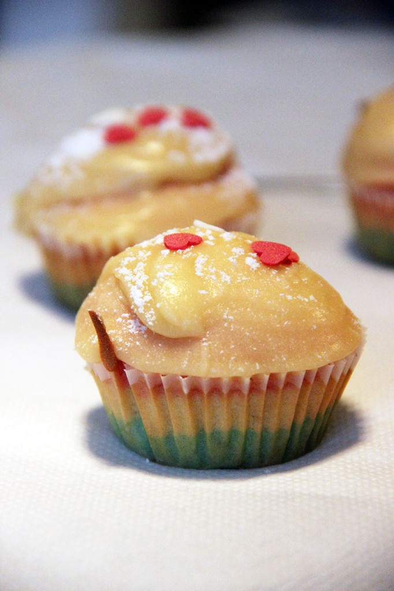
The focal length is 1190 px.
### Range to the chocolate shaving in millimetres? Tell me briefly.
278 mm from the camera.

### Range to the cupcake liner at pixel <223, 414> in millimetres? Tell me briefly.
280 mm from the camera.

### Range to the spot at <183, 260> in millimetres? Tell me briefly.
283 mm from the camera.

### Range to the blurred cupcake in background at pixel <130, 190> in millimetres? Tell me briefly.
391 mm from the camera.

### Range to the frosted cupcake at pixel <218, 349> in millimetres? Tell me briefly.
273 mm from the camera.

